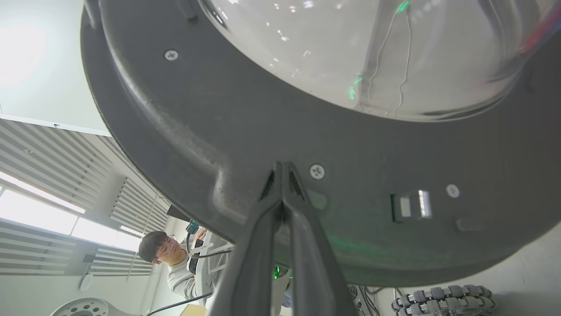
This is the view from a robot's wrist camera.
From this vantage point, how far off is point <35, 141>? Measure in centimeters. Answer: 176.8 cm
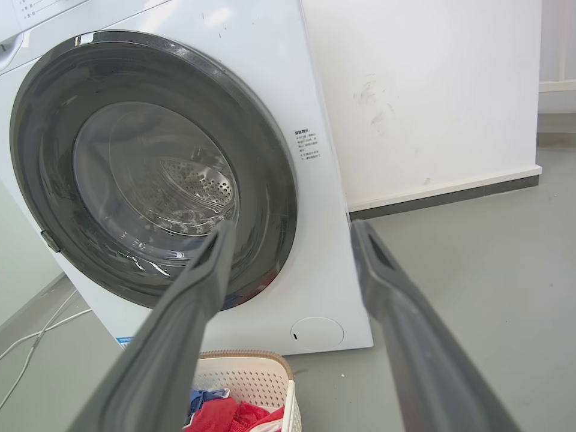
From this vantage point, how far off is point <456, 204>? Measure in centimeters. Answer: 107.0 cm
